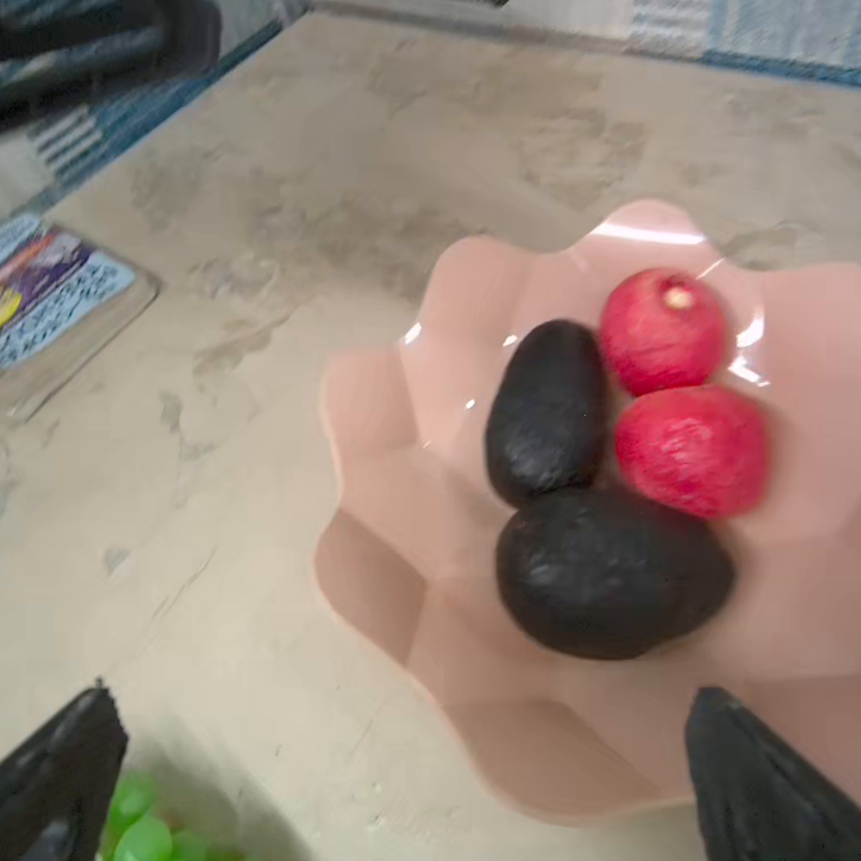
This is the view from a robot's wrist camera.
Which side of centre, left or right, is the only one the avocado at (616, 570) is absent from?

left

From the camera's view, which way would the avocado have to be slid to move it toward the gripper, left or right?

left

